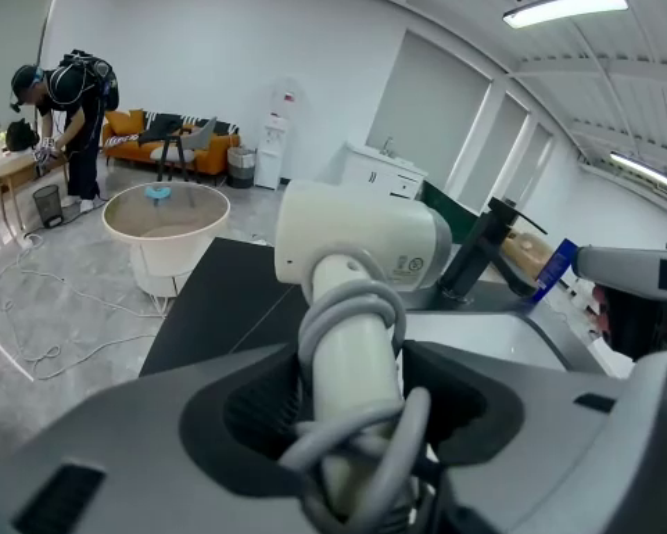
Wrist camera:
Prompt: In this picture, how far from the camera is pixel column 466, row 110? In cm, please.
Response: ~213.2 cm

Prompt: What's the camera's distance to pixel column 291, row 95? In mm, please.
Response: ~1790 mm

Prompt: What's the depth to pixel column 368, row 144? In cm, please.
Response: ~240.6 cm

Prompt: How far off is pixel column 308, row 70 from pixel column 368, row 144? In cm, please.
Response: ~117.4 cm

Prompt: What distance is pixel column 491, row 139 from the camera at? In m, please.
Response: ~2.361 m

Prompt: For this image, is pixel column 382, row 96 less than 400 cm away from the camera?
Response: yes

